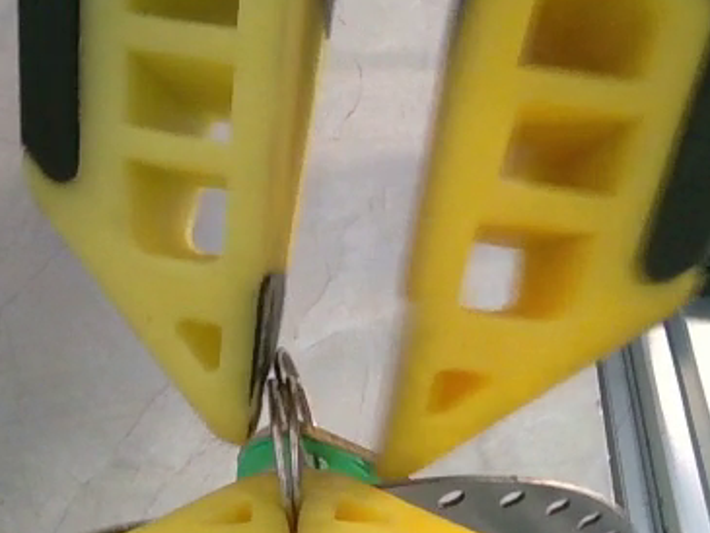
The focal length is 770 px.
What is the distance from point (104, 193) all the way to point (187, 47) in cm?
1.8

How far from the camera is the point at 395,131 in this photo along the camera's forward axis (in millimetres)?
418

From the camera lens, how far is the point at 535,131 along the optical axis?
0.251 feet

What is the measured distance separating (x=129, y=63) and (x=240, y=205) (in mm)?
18

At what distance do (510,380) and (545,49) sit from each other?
34 millimetres

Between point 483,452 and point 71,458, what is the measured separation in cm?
15.0

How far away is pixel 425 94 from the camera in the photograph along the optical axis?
0.444 meters

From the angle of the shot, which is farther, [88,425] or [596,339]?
[88,425]

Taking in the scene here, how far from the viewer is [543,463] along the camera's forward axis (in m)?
0.288

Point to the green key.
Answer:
(314, 454)

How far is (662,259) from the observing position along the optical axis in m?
0.076

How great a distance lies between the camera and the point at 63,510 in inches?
10.09

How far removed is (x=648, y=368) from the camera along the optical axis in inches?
12.59

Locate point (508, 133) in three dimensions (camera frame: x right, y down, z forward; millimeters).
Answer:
(14, -13, 72)

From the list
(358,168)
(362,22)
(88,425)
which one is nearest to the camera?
(88,425)

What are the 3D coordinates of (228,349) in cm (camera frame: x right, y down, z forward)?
(-1.4, 0.9, 8.2)

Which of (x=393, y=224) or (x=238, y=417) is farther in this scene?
(x=393, y=224)

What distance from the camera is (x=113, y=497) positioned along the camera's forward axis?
0.261 m
